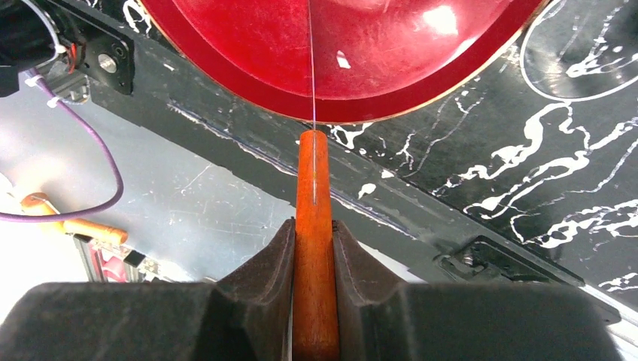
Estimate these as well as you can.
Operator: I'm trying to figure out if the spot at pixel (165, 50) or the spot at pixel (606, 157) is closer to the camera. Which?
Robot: The spot at pixel (606, 157) is closest.
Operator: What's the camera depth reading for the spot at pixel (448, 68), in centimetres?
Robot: Looks like 23.0 centimetres.
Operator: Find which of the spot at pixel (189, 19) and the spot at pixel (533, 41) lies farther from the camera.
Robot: It would be the spot at pixel (189, 19).
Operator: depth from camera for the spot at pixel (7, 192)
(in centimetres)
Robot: It's about 64.5 centimetres away.
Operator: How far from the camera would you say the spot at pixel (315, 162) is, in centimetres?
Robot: The spot at pixel (315, 162) sits about 15.2 centimetres away.
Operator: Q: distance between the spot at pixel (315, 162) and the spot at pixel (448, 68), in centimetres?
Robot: Looks like 14.1 centimetres.
